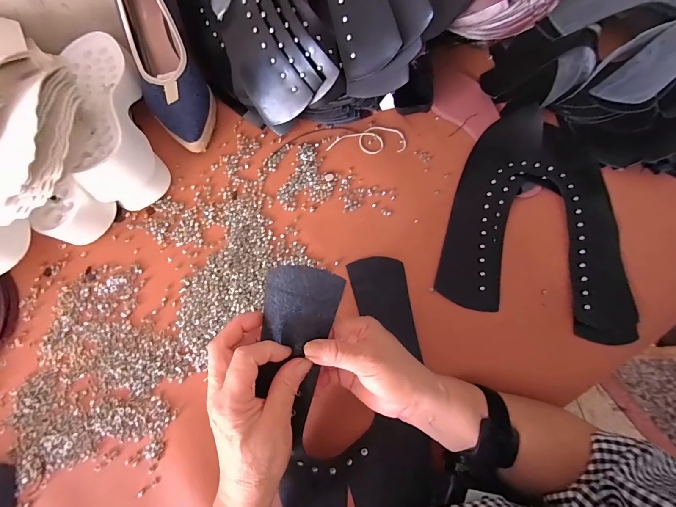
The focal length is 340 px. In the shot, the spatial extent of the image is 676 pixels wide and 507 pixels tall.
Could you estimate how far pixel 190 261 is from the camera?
1.302 ft

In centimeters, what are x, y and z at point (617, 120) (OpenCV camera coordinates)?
(35.7, -17.0, 42.9)

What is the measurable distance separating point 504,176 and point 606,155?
0.472 ft

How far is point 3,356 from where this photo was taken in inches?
14.09

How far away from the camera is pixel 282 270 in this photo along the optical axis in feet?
0.932

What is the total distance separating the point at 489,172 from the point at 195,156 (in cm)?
37.7

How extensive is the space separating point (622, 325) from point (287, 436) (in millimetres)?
364

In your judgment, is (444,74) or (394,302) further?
(444,74)

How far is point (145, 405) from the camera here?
0.346 m

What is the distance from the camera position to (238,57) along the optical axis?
367mm

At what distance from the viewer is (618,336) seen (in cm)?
35.5

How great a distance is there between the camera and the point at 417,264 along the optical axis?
39.6cm

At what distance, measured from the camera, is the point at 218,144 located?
44.2 centimetres

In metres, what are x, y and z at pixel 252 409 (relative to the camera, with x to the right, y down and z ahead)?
(-0.063, 0.115, 0.248)

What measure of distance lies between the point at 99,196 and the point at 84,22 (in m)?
0.262

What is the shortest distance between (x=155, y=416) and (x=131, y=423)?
2.3 centimetres

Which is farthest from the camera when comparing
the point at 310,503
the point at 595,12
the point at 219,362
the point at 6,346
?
the point at 595,12

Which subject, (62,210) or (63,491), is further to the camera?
(62,210)

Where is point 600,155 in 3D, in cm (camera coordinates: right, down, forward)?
(34.4, -12.8, 43.9)

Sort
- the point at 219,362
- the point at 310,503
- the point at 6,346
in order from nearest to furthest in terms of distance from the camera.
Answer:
1. the point at 219,362
2. the point at 310,503
3. the point at 6,346

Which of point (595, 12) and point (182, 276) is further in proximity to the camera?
point (595, 12)

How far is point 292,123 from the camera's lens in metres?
0.449

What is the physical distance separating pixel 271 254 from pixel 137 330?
6.56 inches
